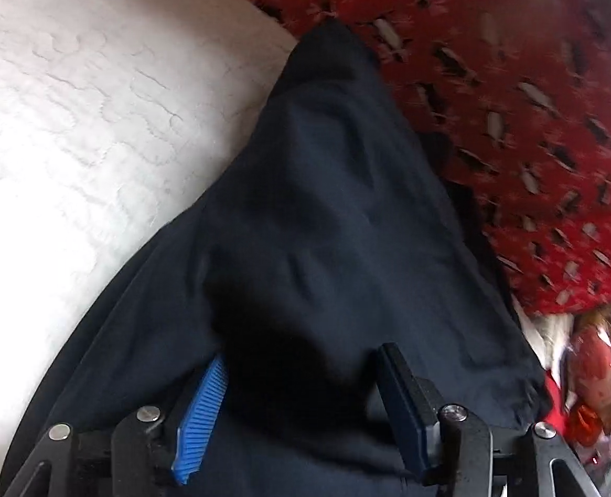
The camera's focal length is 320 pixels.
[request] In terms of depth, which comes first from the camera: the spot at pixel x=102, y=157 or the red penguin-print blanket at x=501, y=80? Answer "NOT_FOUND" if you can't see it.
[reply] Of the spot at pixel x=102, y=157 and the red penguin-print blanket at x=501, y=80, the lower depth value goes to the spot at pixel x=102, y=157.
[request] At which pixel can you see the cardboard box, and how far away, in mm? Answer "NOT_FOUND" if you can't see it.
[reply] NOT_FOUND
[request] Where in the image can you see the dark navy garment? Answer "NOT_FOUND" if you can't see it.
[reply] x=318, y=216
